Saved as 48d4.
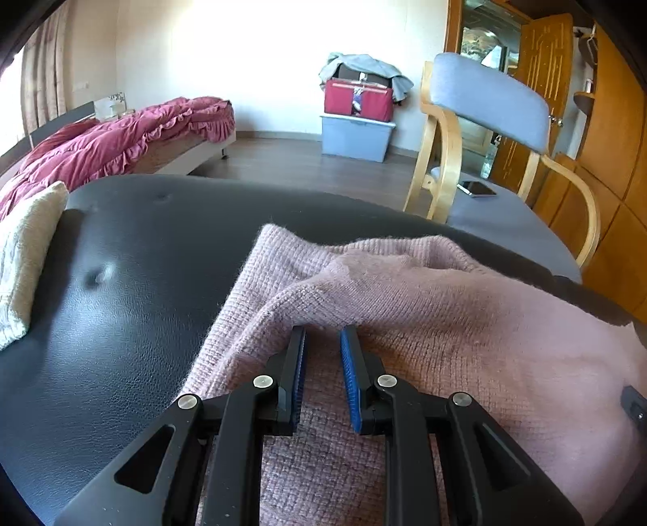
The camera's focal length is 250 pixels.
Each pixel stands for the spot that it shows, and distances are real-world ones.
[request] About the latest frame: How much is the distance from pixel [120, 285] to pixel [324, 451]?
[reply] A straight line from pixel [120, 285] to pixel [324, 451] would be 20.0 centimetres long.
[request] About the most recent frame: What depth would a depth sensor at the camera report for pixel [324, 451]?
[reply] From where the picture was taken, pixel [324, 451] is about 8.8 centimetres away.
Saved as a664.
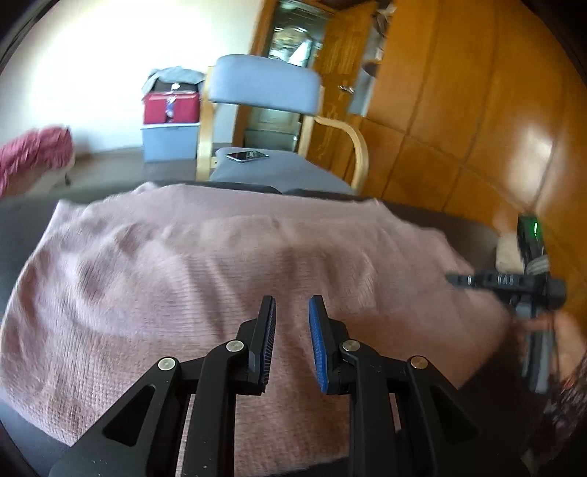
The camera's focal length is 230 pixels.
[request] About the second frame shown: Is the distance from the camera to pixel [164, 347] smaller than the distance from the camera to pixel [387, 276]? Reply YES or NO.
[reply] YES
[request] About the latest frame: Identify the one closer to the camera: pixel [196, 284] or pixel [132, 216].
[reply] Between pixel [196, 284] and pixel [132, 216], the one closer to the camera is pixel [196, 284].
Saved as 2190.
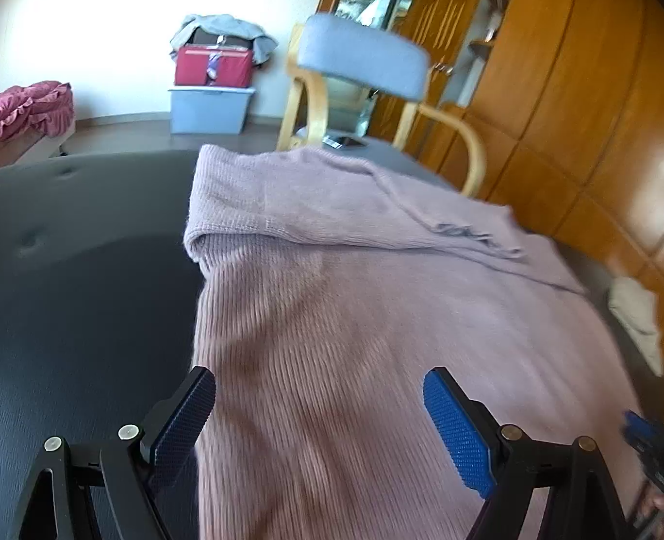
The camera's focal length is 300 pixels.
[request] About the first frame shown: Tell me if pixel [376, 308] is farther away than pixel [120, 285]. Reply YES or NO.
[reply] NO
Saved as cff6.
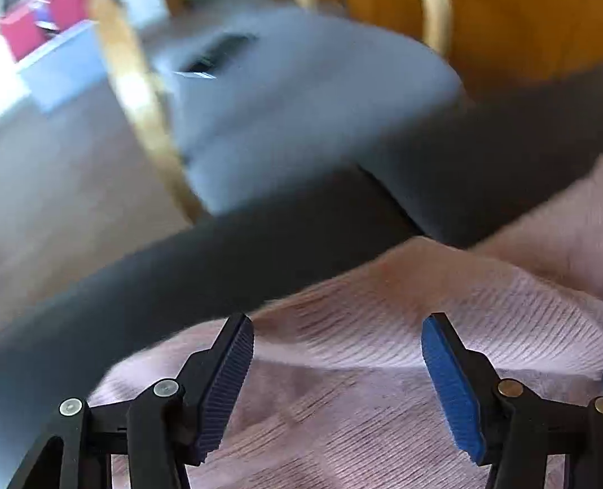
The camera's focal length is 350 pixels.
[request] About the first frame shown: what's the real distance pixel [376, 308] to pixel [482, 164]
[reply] The estimated distance from pixel [482, 164] to pixel [376, 308] is 333.8 centimetres.
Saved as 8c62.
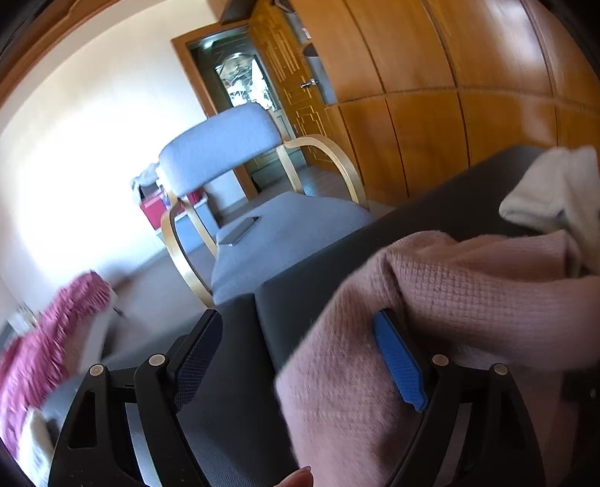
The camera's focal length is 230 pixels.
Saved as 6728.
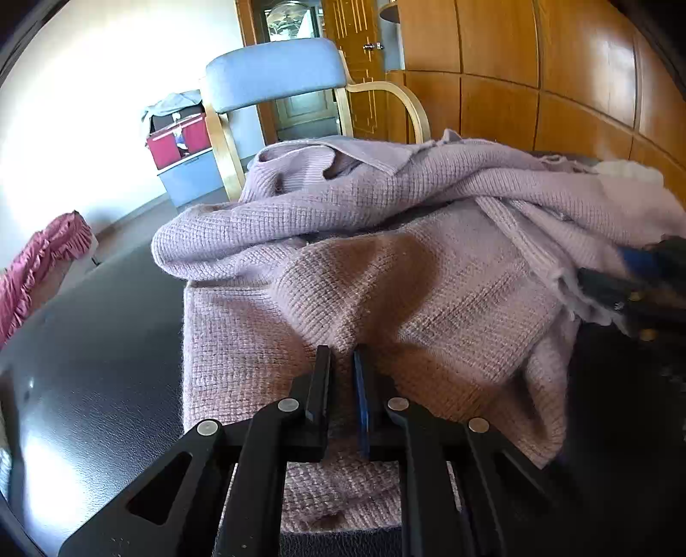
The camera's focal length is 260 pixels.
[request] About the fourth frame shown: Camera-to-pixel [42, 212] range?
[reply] Seen from the camera, pixel [42, 212] lies at a depth of 102.4 centimetres.
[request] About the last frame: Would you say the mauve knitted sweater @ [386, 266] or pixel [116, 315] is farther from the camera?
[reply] For the mauve knitted sweater @ [386, 266] versus pixel [116, 315], the deeper object is pixel [116, 315].
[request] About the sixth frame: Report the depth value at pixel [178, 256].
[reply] In camera coordinates, pixel [178, 256] has a depth of 14.9 centimetres.
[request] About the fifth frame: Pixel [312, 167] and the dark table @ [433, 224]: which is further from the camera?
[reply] Of pixel [312, 167] and the dark table @ [433, 224], the camera is farther from pixel [312, 167].
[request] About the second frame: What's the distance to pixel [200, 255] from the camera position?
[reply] The distance between the lens and pixel [200, 255] is 15.1 centimetres.
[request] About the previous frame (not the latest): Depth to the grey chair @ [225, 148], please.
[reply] The image puts the grey chair @ [225, 148] at a depth of 72.2 centimetres.
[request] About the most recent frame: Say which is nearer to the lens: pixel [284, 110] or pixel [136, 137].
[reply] Comparing pixel [284, 110] and pixel [136, 137], the smaller distance from the camera belongs to pixel [136, 137].
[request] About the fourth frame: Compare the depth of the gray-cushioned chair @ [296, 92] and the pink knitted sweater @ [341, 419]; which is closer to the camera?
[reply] Measured from the camera, the closer of the gray-cushioned chair @ [296, 92] and the pink knitted sweater @ [341, 419] is the pink knitted sweater.
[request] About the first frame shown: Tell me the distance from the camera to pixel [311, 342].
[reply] Measured from the camera, pixel [311, 342] is 12.0 centimetres away.
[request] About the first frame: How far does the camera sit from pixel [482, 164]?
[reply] Along the camera's viewing axis, pixel [482, 164] is 242.4 centimetres out.
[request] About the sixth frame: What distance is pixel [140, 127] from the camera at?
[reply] Pixel [140, 127] sits 130.9 centimetres from the camera.
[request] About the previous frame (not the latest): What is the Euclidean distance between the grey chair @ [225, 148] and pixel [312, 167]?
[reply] The straight-line distance between the grey chair @ [225, 148] and pixel [312, 167] is 199.1 centimetres.
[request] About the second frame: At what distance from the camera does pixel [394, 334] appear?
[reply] The camera is separated from pixel [394, 334] by 14.8 centimetres.
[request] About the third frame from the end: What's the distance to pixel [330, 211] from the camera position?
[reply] From where the picture was taken, pixel [330, 211] is about 24.3 centimetres away.
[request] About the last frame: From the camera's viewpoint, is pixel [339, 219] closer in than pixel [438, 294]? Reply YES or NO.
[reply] NO
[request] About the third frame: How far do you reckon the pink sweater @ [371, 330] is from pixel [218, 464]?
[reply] The 3D distance between the pink sweater @ [371, 330] and pixel [218, 464] comes to 12.2 centimetres.
